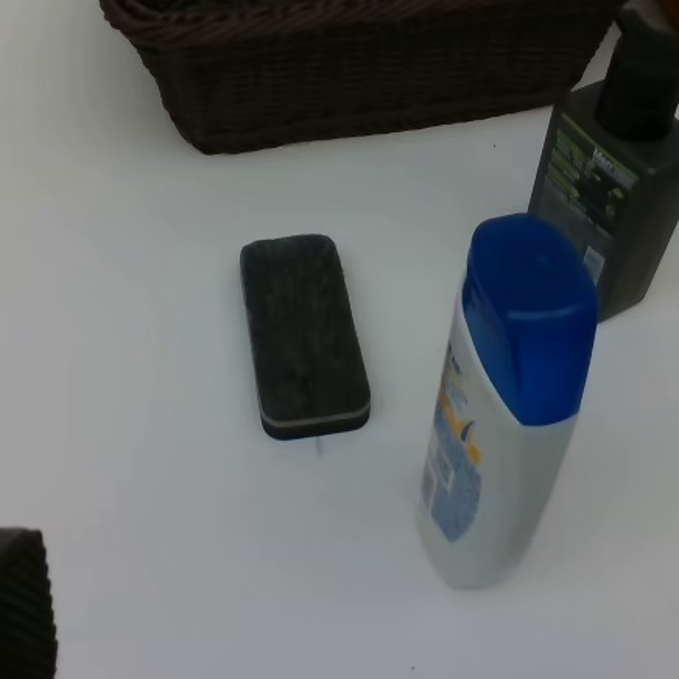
Query: My fingers vs the bottle at (x=528, y=306): how far apart, left to right?
Result: right 0.048 metres
Query: in gripper-cam coordinates, is the dark basket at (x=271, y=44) an up move or a down move?
Result: up
Query: Tell me whether the jaws would still fall short of the bottle at (x=528, y=306) once pushed 0.09 metres along their axis. True or false?
Result: true
